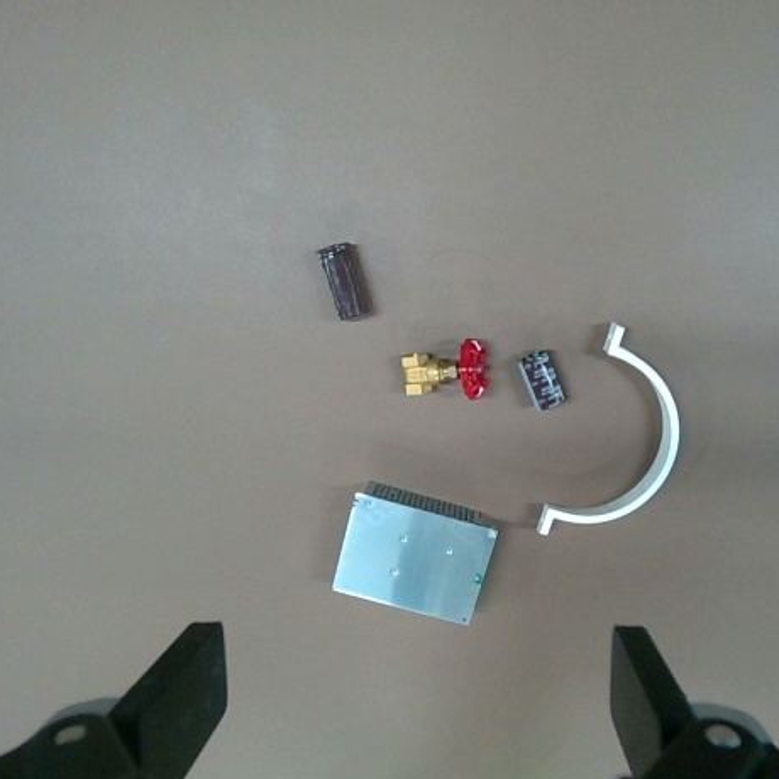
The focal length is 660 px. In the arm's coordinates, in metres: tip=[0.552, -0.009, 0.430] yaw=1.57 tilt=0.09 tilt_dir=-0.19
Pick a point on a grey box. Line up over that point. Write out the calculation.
Grey box: pixel (414, 551)
Going straight down, the gripper lands at: (456, 396)
Offset right in the picture ≈ -0.040 m
Offset up in the picture ≈ -0.134 m
Picture right, in the arm's axes = (cos(yaw), sin(yaw)) = (cos(1.57), sin(1.57)) = (0.001, 1.000)
Picture up, in the arm's axes = (-sin(yaw), cos(yaw)) = (-1.000, 0.001)
Move = offset right × picture right + offset up × picture up = -0.040 × (0.001, 1.000) + (-0.134) × (-1.000, 0.001) = (0.134, -0.040) m
Target = tip + move = (0.552, -0.009) + (0.134, -0.040) = (0.686, -0.049) m
Distance to move = √(0.134² + (-0.040)²) = 0.140 m
Lined up to begin with (within 0.02 m)? 0.140 ≥ 0.02, so no
